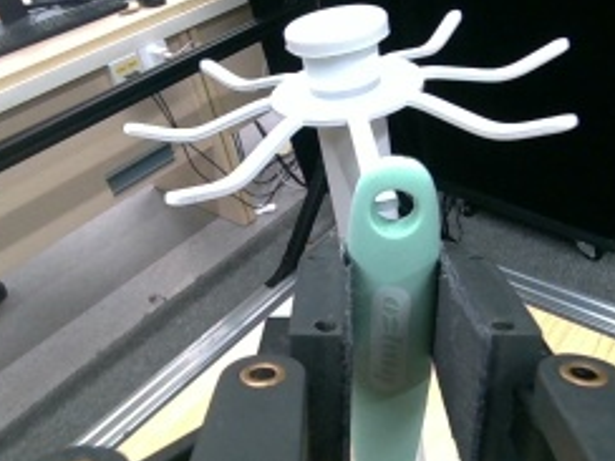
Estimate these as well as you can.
Could you estimate how far the spatula handle is from the camera, in meters? If it isn't there, say "None".
Approx. 0.11 m.

